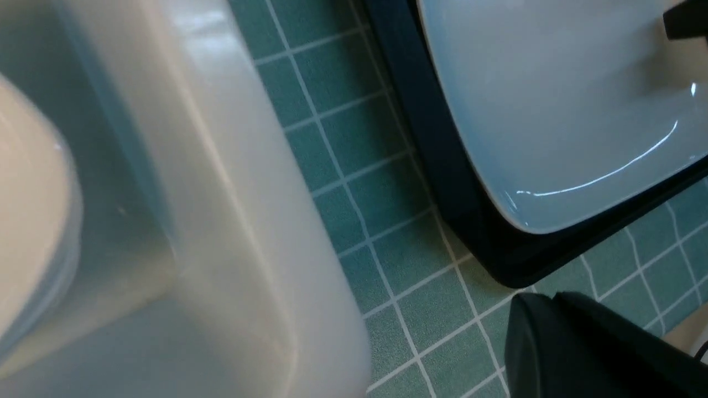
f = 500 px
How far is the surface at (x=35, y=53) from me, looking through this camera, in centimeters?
22.7 cm
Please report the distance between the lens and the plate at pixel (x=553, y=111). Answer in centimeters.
33.8 cm
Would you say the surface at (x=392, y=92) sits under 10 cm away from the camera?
nope
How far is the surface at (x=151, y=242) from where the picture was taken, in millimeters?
242 mm
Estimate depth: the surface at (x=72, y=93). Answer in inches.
9.2 in
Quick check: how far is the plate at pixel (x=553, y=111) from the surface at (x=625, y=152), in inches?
2.9 in
